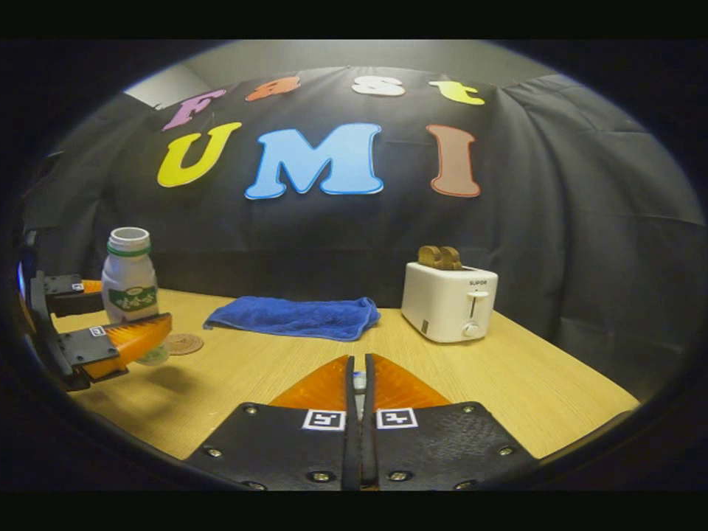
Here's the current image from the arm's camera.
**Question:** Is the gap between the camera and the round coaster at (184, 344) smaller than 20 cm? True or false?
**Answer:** false

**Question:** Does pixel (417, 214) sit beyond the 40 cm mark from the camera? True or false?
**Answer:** true

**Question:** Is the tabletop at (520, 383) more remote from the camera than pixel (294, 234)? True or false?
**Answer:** false

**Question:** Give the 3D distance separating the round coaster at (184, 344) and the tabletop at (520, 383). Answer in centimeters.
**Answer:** 54.3 cm

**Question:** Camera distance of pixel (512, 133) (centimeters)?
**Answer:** 54.2 cm

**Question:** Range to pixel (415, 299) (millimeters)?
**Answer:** 509 mm

